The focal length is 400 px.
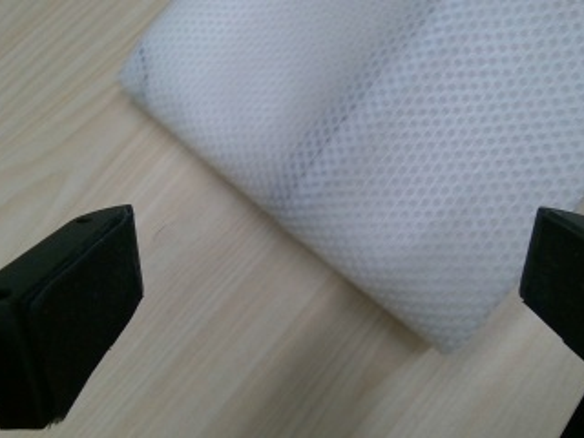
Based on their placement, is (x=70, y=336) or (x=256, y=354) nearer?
(x=70, y=336)

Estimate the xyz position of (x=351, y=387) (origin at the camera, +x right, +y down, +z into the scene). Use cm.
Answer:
(2.4, 6.7, 15.6)

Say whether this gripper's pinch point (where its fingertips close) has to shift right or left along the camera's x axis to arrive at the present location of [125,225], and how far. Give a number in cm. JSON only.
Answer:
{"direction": "left", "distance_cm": 4.9}

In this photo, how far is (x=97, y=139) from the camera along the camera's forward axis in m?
0.199

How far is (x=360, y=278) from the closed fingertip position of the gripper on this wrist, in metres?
0.055

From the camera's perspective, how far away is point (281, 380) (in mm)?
159

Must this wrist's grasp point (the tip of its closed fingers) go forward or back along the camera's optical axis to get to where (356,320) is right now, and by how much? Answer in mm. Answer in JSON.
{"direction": "forward", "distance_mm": 52}

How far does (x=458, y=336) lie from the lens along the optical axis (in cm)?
15.2

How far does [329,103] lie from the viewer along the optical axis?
17.8cm

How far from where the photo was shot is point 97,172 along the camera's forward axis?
19.4 cm

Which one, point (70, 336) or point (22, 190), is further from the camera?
point (22, 190)

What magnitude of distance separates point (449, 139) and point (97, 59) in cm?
18.7

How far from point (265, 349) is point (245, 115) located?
0.340 feet

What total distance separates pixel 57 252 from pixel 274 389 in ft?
0.372

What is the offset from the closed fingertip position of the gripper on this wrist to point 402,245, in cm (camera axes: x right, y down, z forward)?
(3.1, 0.4, 4.6)

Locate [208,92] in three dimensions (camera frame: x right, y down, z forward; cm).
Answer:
(-3.9, -6.0, 18.8)

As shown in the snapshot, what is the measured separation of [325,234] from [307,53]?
0.087 meters

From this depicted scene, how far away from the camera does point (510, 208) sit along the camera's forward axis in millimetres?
158

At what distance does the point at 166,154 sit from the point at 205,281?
0.218 feet

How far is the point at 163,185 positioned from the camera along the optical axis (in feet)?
0.620

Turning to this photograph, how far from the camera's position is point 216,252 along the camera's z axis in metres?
0.178

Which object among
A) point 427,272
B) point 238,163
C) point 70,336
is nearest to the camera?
point 70,336

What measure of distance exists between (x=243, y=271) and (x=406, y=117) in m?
0.098

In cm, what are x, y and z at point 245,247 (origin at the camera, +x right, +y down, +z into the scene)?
(-2.1, 1.3, 17.8)

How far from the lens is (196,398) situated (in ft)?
0.523

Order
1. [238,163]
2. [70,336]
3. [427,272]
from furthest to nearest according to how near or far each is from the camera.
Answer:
[238,163] > [427,272] > [70,336]
